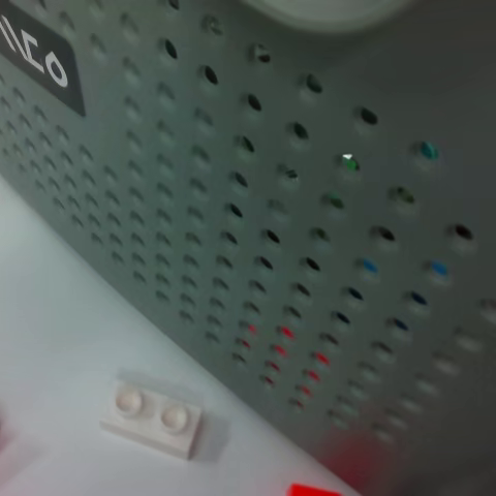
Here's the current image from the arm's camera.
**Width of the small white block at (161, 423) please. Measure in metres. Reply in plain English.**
The small white block at (161, 423): about 0.017 m.

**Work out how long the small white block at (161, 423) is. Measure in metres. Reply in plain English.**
It's 0.030 m long.

